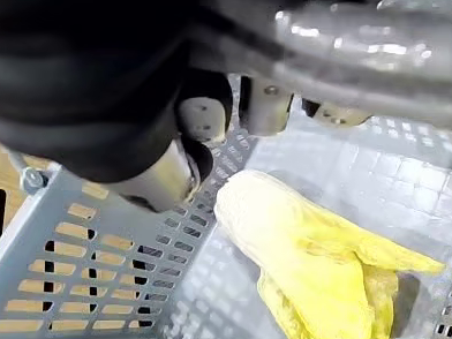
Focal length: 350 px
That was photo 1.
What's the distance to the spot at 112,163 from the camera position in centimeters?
Around 7 cm.

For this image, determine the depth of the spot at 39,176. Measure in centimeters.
Around 22 cm.

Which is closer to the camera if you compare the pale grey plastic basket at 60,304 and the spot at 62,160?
The spot at 62,160.

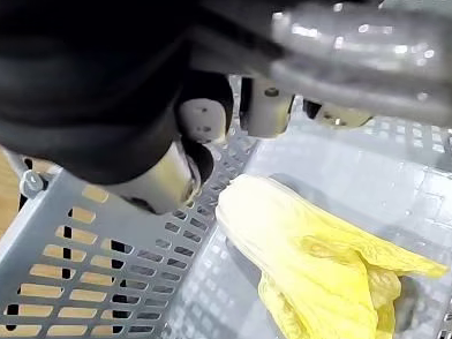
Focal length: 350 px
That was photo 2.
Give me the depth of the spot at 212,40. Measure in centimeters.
Around 7 cm.

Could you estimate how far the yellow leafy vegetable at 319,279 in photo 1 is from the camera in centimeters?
Around 28 cm.

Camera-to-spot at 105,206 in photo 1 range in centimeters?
Around 25 cm.

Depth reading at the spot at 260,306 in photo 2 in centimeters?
Around 32 cm.

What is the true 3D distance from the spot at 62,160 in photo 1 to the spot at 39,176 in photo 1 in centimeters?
Around 17 cm.

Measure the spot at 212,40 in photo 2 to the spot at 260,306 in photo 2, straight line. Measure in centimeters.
Around 29 cm.

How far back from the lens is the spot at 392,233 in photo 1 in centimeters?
Around 29 cm.

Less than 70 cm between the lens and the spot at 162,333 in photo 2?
Yes.

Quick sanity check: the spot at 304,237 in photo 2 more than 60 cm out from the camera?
No.

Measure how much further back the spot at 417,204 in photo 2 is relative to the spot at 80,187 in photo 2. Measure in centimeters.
Around 7 cm.

